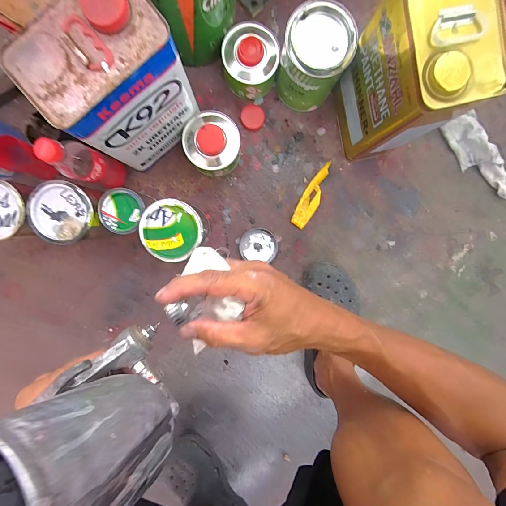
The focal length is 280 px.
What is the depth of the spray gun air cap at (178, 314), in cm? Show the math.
Edges: (164, 311), (190, 311)
Real span parallel to the image plane ≈ 2.3 cm
Span in the image = 190 - 164 = 26 px
Distance from the camera = focal length * real span / span in the image = 280 * 2.3 / 26 = 24.8 cm
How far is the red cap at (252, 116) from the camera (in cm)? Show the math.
Edges: (252, 103), (252, 131)
Real span parallel to the image plane ≈ 5.4 cm
Span in the image = 131 - 103 = 28 px
Distance from the camera = focal length * real span / span in the image = 280 * 5.4 / 28 = 54.0 cm
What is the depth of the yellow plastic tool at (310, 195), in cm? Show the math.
Edges: (330, 161), (296, 226)
Real span parallel to the image plane ≈ 14.9 cm
Span in the image = sqrt((330 - 296)^2 + (226 - 161)^2) = 73 px
Distance from the camera = focal length * real span / span in the image = 280 * 14.9 / 73 = 57.2 cm
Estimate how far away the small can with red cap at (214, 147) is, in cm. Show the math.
Edges: (212, 110), (212, 176)
Real span parallel to the image plane ≈ 12.2 cm
Span in the image = 176 - 110 = 66 px
Distance from the camera = focal length * real span / span in the image = 280 * 12.2 / 66 = 51.8 cm
